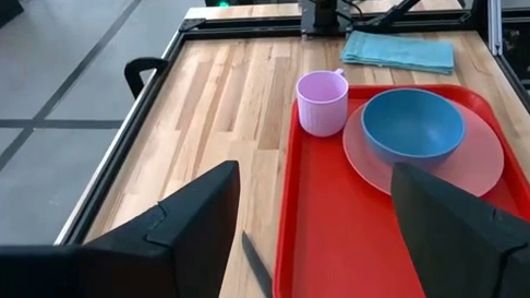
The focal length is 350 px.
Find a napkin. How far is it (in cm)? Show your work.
Position in the image: (372, 49)
Endpoints: (345, 46), (452, 58)
Size in the image = sqrt((452 - 345)^2 + (58 - 46)^2) = 108 px
True size: about 23.7 cm
Depth = focal length * true size / size in the image = 350 * 23.7 / 108 = 76.8 cm
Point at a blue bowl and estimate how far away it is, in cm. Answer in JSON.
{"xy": [413, 128], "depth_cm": 61.3}
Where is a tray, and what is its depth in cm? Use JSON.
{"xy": [344, 264], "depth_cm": 46.7}
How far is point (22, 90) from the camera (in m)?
2.255
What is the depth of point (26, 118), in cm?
205.9
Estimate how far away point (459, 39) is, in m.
0.832
